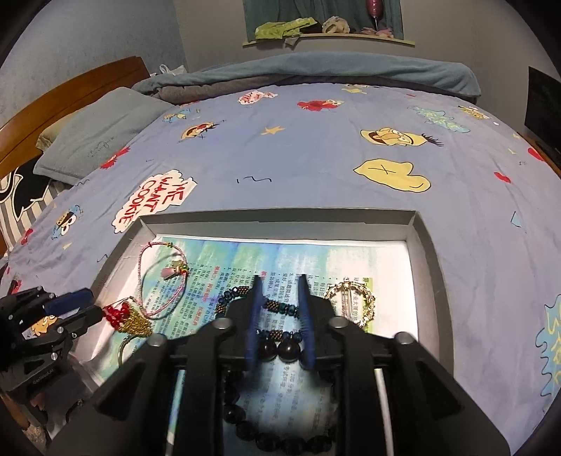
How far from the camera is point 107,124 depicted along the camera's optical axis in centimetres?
61.5

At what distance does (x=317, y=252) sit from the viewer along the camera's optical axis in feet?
0.577

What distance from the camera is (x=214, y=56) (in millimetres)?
1575

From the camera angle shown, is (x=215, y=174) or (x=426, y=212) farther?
(x=215, y=174)

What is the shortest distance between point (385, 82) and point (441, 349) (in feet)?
3.204

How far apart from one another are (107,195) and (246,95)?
0.592 meters

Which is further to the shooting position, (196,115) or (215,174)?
(196,115)

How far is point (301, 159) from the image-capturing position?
30.0cm

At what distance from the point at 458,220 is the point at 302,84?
2.892 ft

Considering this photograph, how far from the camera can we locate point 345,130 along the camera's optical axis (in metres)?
0.359

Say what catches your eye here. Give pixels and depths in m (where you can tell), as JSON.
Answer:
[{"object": "blue beaded bracelet", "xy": [277, 305]}, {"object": "black beads", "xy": [280, 349], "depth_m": 0.121}, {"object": "grey pillow", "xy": [94, 130]}, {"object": "gold ring brooch", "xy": [350, 302]}]

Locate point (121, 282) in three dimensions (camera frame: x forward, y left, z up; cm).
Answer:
(19.2, 17.7, -5.9)

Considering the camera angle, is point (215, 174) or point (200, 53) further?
point (200, 53)

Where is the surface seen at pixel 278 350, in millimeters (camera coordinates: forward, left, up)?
(122, 0, -76)

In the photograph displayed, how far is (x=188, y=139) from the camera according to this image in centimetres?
48.4

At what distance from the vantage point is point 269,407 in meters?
0.101

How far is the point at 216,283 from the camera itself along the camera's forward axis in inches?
6.91

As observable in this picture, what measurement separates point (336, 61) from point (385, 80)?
0.229 meters
